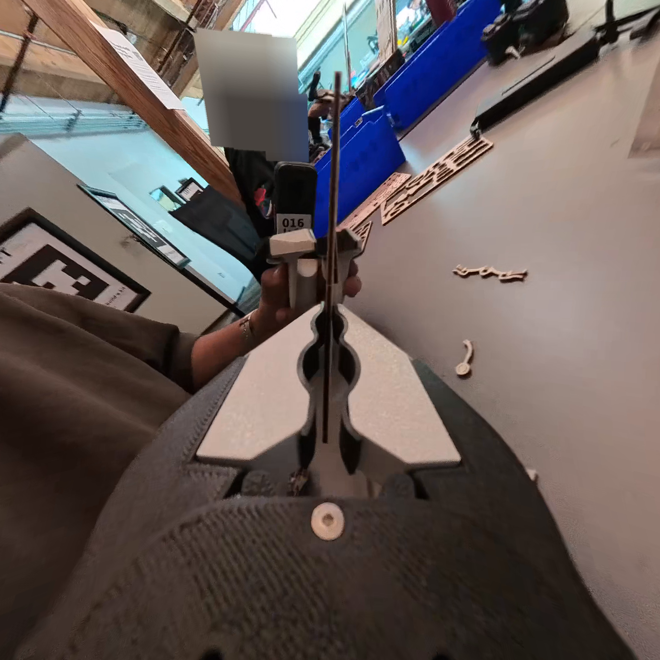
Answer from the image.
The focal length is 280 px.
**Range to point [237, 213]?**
63.7 in.

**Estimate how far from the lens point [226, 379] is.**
3.4 in.

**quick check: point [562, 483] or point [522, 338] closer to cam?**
Point [562, 483].

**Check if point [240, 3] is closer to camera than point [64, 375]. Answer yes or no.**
No.

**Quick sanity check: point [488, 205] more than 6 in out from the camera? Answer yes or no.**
Yes.

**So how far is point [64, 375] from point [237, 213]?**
61.4 in.

